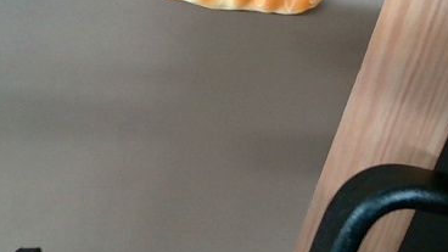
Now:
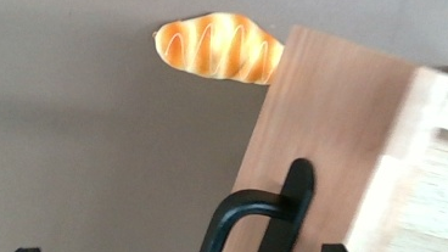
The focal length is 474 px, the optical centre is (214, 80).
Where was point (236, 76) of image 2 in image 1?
[251, 3]
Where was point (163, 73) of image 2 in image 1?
[160, 6]
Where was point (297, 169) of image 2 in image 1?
moved
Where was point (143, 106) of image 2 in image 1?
[136, 50]
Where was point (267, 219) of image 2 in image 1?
moved
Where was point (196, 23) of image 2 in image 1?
out of view
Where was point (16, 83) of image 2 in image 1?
out of view
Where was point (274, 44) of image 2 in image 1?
out of view
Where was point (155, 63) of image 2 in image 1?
out of view
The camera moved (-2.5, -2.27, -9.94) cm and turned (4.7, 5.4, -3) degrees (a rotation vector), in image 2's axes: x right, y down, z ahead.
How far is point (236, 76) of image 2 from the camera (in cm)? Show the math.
Match in image 1: (251, 3)
Lens distortion: small
With the camera's turn undone = (251, 3) rotated by (-4.7, -5.4, 3) degrees = (209, 44)
Disparity in y = 44 − 76 = -32 px
Pixels from centre = 44 − 80 = -36 px
Depth = (focal length × move down − pixels from centre × move ahead) / disparity = (474 × (-2.27) − (-36) × (-9.94)) / (-32) = (-1075.98 − 357.84) / (-32) = -1433.82 / (-32) = 44.8 cm
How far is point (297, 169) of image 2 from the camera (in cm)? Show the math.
Match in image 1: it moved, so can't triangulate
Depth ≈ 21.2 cm
